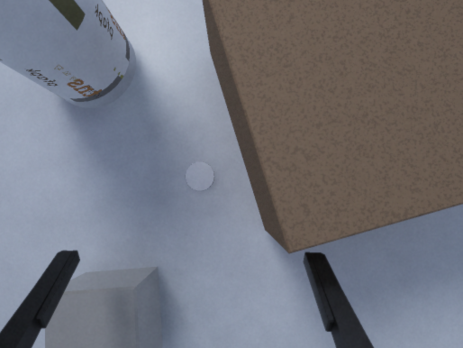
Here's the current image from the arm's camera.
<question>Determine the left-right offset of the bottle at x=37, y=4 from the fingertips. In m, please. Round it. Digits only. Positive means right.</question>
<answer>-0.06</answer>
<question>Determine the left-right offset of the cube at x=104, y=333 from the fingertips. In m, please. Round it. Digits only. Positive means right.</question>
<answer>-0.05</answer>
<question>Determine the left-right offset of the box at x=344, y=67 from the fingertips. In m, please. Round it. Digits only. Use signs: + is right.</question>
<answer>0.06</answer>
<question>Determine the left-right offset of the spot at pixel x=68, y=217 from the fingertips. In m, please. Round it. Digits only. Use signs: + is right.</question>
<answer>-0.09</answer>
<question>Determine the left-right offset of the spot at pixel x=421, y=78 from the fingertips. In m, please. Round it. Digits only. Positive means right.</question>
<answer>0.09</answer>
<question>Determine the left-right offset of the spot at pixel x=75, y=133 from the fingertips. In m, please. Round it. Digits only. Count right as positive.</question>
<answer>-0.09</answer>
